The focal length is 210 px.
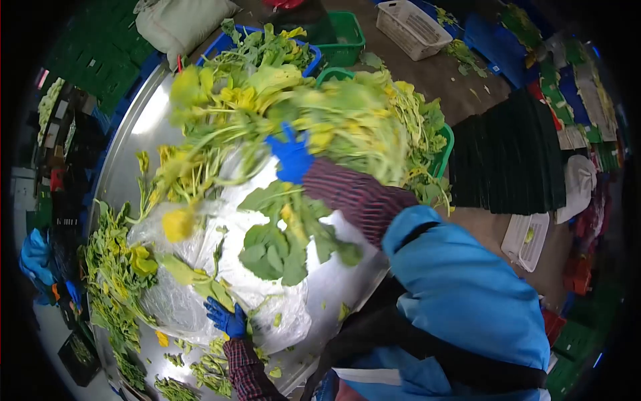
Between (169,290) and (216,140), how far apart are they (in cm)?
49.8

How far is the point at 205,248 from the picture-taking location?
50.0cm

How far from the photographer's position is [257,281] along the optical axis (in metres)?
0.500

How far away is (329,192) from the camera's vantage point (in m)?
0.384

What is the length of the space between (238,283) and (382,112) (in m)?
0.590

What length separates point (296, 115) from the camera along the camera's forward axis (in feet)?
1.457

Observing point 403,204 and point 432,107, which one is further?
point 432,107

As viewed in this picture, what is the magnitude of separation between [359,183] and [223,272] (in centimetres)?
42.9

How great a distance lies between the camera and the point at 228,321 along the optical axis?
1.504ft

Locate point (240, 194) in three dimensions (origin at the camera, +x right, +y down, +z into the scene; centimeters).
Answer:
(-22.1, -3.0, 51.0)

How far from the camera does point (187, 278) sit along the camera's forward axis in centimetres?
47.3

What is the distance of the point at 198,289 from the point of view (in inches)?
19.11

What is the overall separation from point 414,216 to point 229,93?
0.492 m

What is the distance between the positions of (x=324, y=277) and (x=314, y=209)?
18.2 cm

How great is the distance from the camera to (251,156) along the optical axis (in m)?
0.468

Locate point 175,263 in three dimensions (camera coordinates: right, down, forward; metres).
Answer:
(-0.436, 0.168, 0.465)

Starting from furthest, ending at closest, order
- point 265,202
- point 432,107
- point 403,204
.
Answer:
1. point 432,107
2. point 265,202
3. point 403,204

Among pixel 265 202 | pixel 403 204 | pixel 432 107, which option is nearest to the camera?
pixel 403 204

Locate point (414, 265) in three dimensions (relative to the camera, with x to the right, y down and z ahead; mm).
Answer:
(107, 71, 221)

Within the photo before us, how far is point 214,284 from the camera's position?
1.619 feet

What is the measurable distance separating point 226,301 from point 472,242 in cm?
59.5
